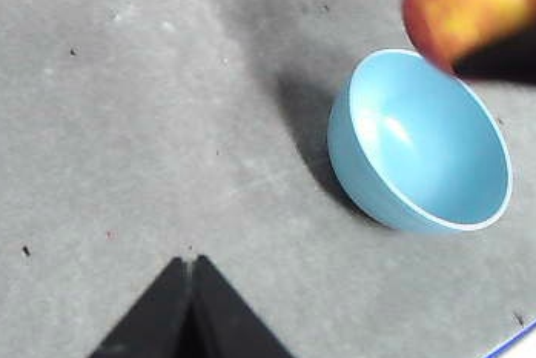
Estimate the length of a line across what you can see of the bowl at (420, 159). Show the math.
Physical span ~ 11.7 cm
Opposite edges: (337, 99), (506, 206)
Apparent span = sqrt((506 - 337)**2 + (206 - 99)**2) = 200 px
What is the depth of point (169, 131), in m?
0.413
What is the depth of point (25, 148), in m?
0.366
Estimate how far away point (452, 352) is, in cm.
42.2
